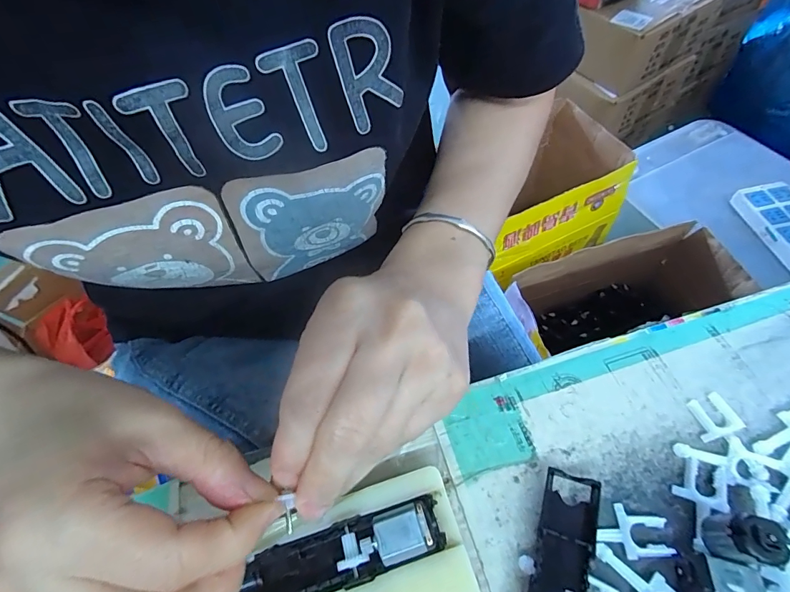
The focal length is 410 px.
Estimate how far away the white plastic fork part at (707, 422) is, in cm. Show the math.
Edges: (709, 393), (729, 436)
True size: about 2.4 cm
Apparent size = sqrt((729 - 709)^2 + (436 - 393)^2) = 47 px
Depth = focal length * true size / apparent size = 410 * 2.4 / 47 = 20.9 cm
